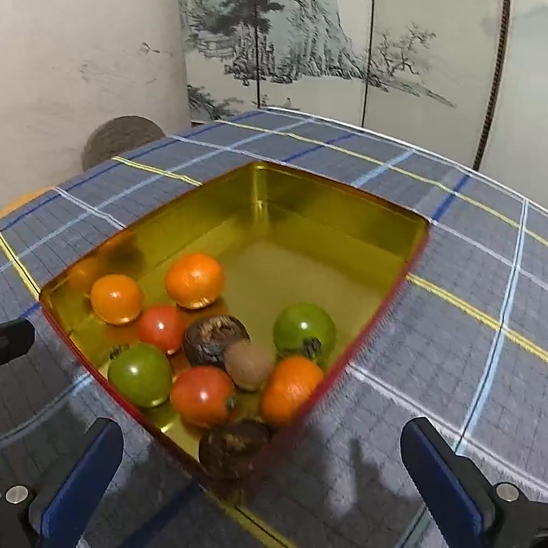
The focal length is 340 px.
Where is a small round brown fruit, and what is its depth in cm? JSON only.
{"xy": [247, 362], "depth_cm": 17.2}
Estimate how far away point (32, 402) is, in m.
0.188
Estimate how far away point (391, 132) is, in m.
0.905
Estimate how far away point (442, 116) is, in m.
0.698
